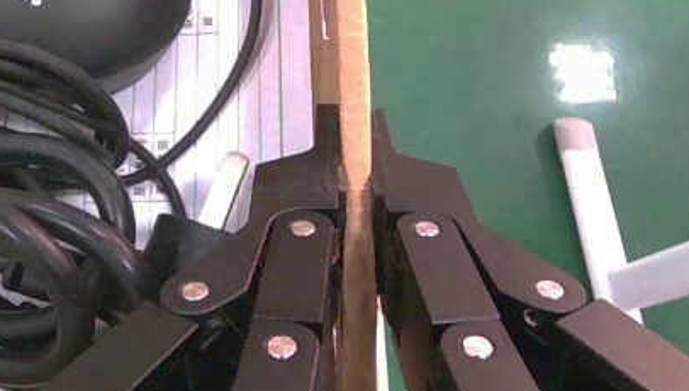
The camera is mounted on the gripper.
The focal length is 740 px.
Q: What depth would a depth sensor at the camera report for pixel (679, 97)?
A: Its depth is about 45.1 inches.
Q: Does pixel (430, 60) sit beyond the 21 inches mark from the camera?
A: Yes.
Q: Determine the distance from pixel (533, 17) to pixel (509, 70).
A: Best guess: 4.1 inches.
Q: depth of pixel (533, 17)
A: Roughly 43.5 inches from the viewpoint.
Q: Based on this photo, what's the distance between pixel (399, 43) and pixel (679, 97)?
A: The distance is about 18.0 inches.
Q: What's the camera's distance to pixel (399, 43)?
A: Maybe 40.5 inches.
